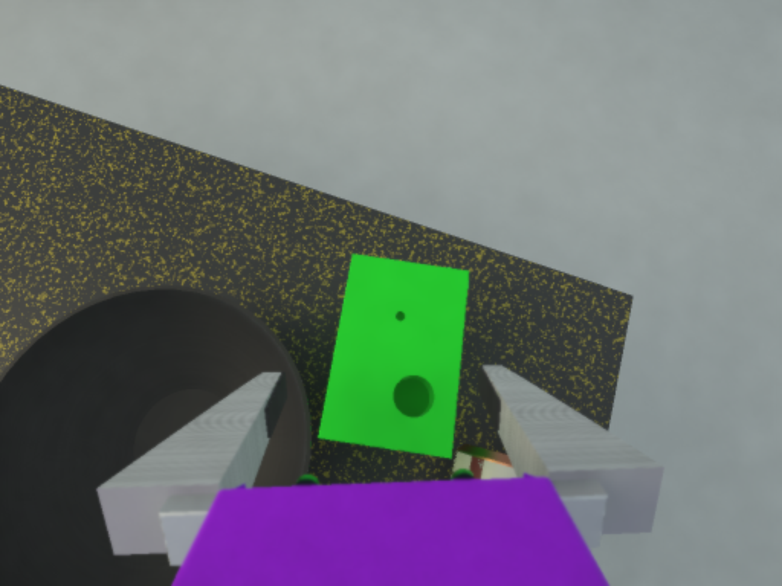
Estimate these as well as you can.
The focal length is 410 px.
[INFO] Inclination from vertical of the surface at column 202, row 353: 57 degrees
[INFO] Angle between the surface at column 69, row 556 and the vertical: 44 degrees
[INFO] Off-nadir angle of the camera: 17 degrees
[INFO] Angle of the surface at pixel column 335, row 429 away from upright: 90 degrees
